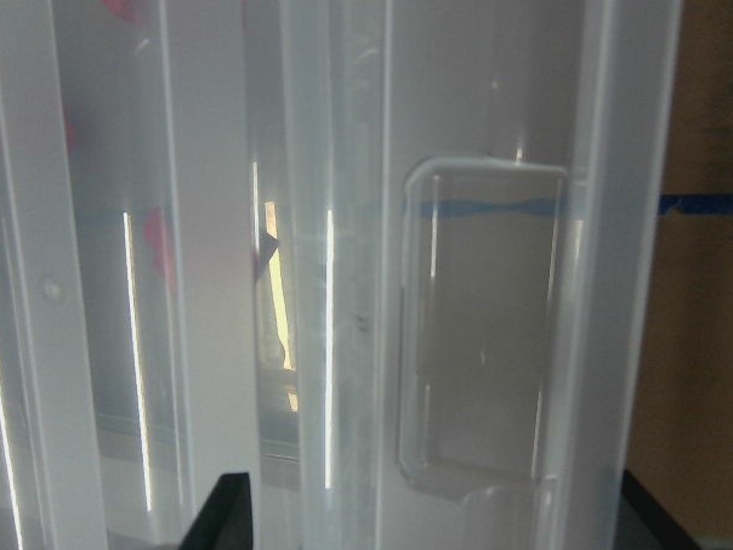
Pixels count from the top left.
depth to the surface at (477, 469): 0.313 metres
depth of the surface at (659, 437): 0.302 metres
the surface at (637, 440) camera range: 0.306 metres
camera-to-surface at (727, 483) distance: 0.296 metres
